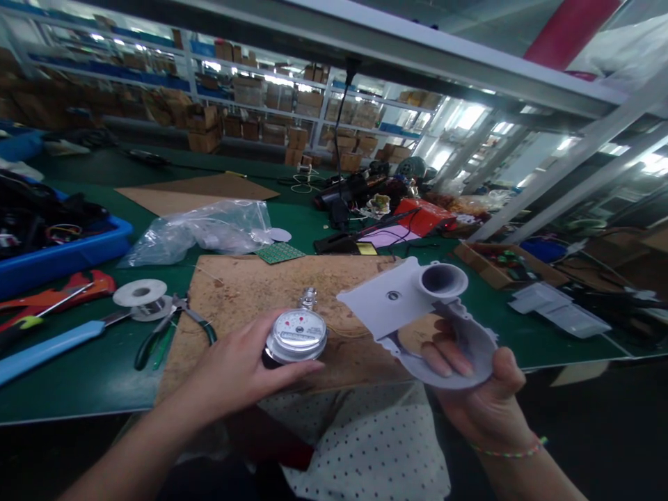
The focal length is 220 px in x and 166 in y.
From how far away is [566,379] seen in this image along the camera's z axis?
36.41 inches

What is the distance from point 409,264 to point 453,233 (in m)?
0.66

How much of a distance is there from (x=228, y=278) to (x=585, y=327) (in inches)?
28.09

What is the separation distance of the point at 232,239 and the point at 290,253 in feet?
0.43

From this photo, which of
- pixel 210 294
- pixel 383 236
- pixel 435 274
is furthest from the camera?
pixel 383 236

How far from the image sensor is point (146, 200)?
1.783 ft

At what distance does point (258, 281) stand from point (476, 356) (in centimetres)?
33.3

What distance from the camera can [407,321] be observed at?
19.9cm

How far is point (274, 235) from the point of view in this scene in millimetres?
556

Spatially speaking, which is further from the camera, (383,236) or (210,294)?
(383,236)

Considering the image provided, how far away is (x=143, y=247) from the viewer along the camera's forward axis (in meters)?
0.39

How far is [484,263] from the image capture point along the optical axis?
0.60 meters

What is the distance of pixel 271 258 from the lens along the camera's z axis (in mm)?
446

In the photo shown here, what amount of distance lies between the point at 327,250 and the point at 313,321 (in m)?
0.29

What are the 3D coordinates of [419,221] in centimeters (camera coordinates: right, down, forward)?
(27.2, -12.3, 71.4)

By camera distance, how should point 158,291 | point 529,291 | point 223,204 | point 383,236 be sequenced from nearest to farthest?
point 158,291 < point 223,204 < point 529,291 < point 383,236

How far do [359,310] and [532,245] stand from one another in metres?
0.89

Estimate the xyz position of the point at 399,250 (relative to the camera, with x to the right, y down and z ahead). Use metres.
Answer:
(0.183, 0.002, 0.628)

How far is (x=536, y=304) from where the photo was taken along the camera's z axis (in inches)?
19.37

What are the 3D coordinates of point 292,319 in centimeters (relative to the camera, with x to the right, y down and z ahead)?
(-5.0, 11.0, 25.2)

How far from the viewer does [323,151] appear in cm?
398.1

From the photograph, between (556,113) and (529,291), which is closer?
(529,291)

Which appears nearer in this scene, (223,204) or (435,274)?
(435,274)
